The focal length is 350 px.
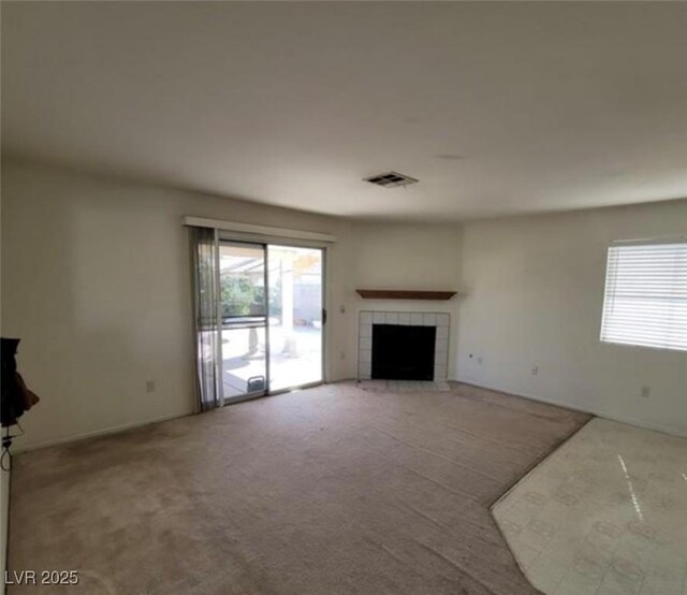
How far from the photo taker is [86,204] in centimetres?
310

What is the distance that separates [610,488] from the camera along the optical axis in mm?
2598

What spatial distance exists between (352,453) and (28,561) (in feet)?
6.91

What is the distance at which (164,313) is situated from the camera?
3.59 metres

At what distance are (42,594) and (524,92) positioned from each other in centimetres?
326

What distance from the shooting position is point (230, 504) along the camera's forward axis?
7.58ft

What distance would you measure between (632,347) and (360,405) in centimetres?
310

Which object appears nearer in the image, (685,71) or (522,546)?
(685,71)

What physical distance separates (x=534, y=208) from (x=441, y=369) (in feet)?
8.44

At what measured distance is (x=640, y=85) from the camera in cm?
152

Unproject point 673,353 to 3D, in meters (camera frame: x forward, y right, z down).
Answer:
(3.57, 3.40, 0.58)

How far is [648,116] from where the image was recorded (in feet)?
5.86

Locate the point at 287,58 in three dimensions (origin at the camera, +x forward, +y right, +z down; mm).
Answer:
(1382, -225, -952)

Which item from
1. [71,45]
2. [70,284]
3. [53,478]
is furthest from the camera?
[70,284]

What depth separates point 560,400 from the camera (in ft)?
14.2

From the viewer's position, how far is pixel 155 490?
244 centimetres

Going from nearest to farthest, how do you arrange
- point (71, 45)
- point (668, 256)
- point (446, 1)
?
1. point (446, 1)
2. point (71, 45)
3. point (668, 256)

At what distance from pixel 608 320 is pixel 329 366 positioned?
139 inches

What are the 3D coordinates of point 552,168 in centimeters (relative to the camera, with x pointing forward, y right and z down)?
(261, 157, -97)

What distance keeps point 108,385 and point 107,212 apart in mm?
1623

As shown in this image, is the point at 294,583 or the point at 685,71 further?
the point at 294,583

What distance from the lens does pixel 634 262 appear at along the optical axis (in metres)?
3.82

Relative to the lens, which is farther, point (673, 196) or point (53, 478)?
point (673, 196)
